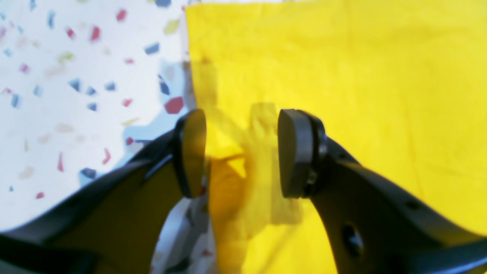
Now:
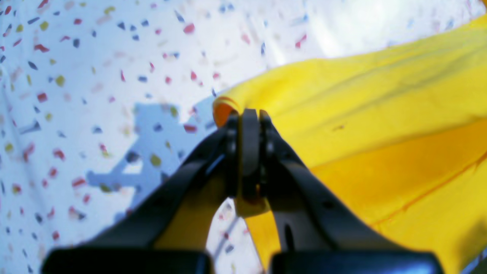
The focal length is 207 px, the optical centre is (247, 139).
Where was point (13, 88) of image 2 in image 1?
out of view
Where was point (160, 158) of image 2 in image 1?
out of view
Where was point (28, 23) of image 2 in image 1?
out of view
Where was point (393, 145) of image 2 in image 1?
out of view
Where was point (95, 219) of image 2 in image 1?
out of view
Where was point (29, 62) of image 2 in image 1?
out of view
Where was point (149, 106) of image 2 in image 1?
hidden
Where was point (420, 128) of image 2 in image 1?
out of view
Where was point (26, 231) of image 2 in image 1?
out of view
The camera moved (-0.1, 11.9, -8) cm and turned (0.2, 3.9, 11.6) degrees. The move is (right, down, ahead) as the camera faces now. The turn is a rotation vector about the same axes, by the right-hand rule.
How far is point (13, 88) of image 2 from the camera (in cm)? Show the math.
Match in image 1: out of view, so can't triangulate
Estimated depth ≈ 21.5 cm
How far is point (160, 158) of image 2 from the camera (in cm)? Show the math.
Match in image 1: out of view, so can't triangulate
Estimated depth ≈ 21.5 cm
